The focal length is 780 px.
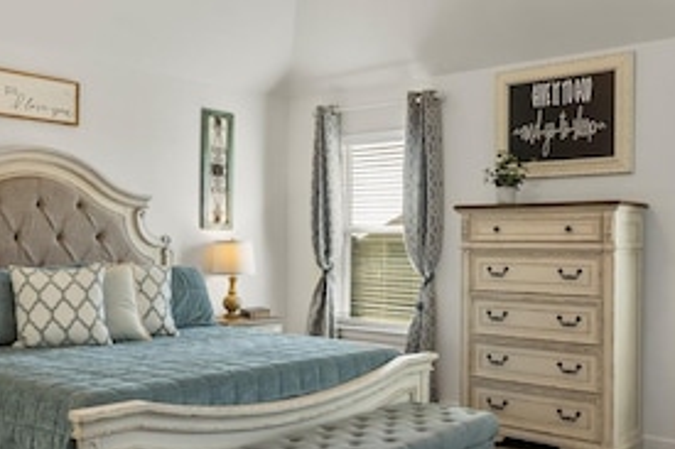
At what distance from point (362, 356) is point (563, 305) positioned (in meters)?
1.34

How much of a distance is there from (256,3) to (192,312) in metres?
2.19

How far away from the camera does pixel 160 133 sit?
18.2ft

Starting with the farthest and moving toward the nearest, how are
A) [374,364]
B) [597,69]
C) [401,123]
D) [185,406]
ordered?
[401,123] > [597,69] > [374,364] > [185,406]

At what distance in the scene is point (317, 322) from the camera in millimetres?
6178

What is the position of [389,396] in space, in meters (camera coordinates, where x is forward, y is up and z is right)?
(3.94, -0.87, 0.26)

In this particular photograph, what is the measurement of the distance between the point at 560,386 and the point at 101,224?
2.99 metres

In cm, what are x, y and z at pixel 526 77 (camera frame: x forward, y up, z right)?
(519, 96, 123)

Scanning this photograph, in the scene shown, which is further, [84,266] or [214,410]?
[84,266]

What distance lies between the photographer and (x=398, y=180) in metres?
6.05

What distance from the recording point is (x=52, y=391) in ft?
9.10

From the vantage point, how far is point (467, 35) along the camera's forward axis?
5255 mm

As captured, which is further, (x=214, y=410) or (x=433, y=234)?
(x=433, y=234)

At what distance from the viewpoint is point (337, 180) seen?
6.20 m

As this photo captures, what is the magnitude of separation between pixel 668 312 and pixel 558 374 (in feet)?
2.49

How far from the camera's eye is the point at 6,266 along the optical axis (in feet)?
14.7

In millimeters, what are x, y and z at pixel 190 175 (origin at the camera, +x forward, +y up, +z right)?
(5741, 358, -1090)

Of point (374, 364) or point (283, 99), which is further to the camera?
point (283, 99)

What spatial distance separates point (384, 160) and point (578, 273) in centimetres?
210

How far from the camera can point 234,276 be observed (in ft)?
18.2

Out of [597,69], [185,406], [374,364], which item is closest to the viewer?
[185,406]

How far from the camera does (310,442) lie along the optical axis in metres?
3.12

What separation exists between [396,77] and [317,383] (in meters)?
2.97
